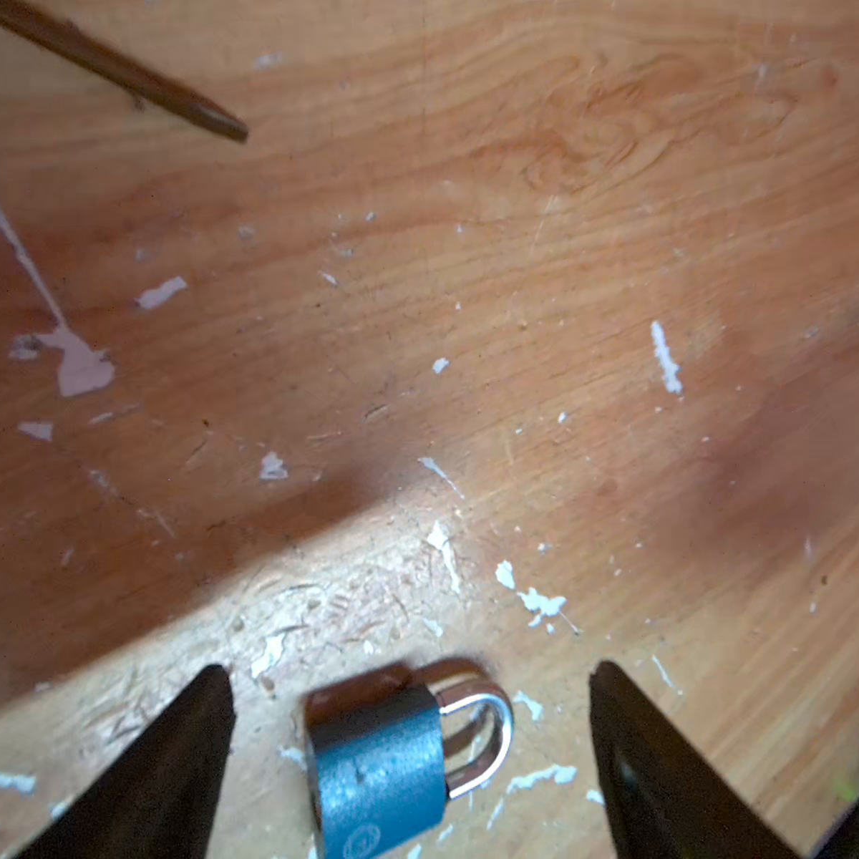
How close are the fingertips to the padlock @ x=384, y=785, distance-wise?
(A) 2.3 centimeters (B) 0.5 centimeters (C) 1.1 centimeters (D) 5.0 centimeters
(D) 5.0 centimeters

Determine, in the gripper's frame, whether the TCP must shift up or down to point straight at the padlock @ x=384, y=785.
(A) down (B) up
(A) down

